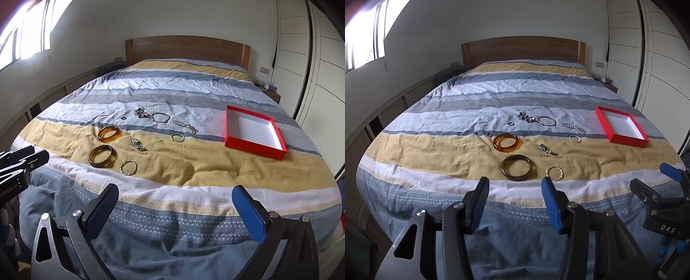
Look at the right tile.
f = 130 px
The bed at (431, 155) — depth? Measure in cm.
35.5
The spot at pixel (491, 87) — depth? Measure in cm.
85.6
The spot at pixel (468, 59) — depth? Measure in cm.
162.3
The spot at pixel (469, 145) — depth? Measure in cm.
37.9
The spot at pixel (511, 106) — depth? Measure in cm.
58.2
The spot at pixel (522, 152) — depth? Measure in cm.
35.5
